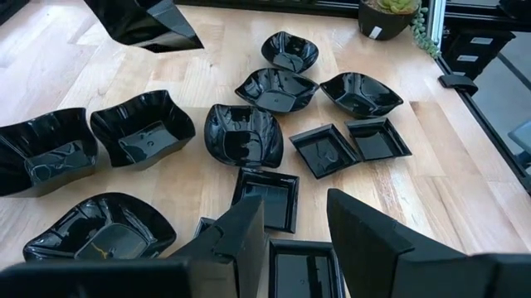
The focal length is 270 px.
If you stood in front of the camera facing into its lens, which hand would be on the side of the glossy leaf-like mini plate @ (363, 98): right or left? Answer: left
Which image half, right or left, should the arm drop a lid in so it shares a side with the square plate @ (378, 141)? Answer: right
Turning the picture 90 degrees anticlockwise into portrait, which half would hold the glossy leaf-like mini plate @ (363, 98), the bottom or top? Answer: top
